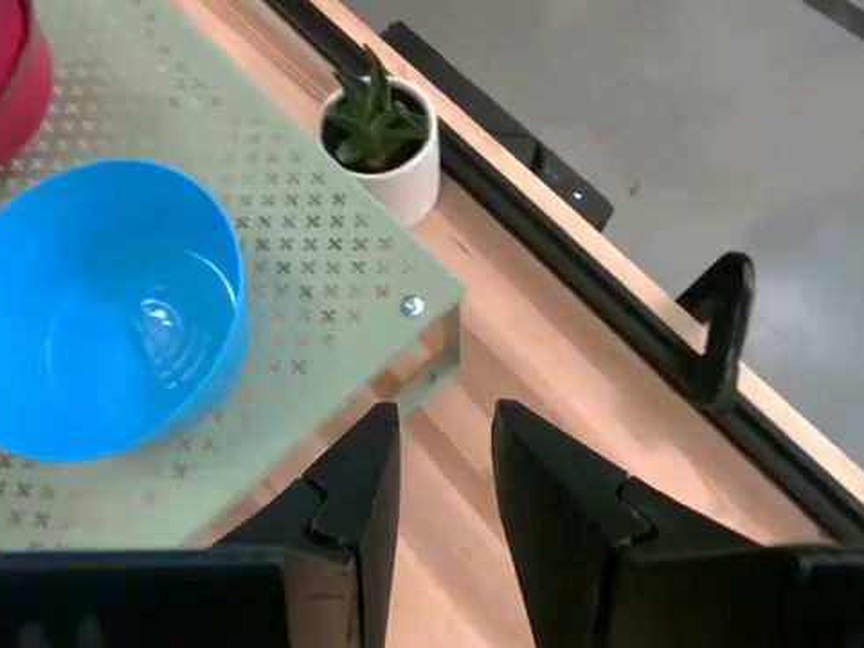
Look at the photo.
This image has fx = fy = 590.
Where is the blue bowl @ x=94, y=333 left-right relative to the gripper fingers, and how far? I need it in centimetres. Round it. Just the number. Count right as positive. -15
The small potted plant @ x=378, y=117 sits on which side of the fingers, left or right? left
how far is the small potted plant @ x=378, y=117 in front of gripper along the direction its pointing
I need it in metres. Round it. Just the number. 0.27
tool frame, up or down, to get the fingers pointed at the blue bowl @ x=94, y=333 down
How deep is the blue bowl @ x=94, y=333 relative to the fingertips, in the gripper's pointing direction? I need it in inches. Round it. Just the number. 6
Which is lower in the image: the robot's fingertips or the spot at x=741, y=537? the spot at x=741, y=537
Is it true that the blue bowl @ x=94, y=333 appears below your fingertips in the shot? no
